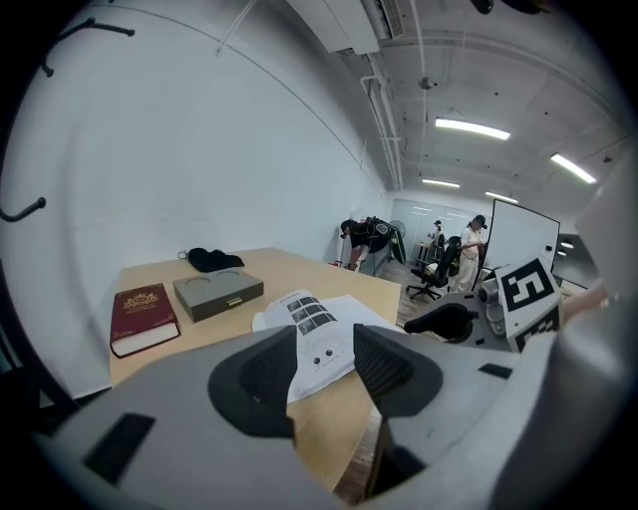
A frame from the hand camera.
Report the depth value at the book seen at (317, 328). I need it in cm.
30.0 centimeters
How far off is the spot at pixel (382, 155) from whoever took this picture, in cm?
342.9 centimeters
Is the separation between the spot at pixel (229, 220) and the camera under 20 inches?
no
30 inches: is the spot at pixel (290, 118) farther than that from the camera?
yes
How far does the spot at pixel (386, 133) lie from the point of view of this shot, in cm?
213.8 centimeters
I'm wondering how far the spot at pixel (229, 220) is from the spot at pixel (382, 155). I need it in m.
4.110 meters
